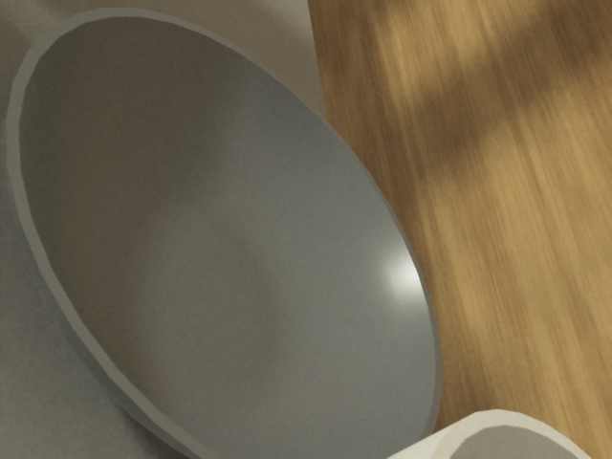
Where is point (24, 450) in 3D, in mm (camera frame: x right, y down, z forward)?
(-59, 47, 201)

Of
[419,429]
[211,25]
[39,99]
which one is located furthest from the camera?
[211,25]

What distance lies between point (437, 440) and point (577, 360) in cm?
36.6

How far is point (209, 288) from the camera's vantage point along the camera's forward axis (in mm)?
264

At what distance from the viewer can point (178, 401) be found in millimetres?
233

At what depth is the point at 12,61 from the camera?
26.2 cm

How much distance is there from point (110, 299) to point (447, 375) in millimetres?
357

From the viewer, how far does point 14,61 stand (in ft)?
0.86

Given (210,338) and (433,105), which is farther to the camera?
(433,105)

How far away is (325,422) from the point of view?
0.840ft

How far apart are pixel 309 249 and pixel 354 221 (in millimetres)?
17

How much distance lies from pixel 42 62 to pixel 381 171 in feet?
1.53

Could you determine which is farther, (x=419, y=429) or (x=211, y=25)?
(x=211, y=25)

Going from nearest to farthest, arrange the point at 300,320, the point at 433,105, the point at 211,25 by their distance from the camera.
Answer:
the point at 300,320 < the point at 211,25 < the point at 433,105

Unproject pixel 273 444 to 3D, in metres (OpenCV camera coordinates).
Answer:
(-0.008, 0.054, 0.240)

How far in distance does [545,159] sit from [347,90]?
21.8 cm

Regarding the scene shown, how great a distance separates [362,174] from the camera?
30.3 centimetres

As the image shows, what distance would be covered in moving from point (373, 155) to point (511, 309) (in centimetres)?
18.9

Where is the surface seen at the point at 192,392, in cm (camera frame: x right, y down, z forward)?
(-2.8, 4.1, 23.8)

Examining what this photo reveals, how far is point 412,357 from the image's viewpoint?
0.28 metres

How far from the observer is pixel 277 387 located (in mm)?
262

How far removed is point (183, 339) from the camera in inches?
9.68
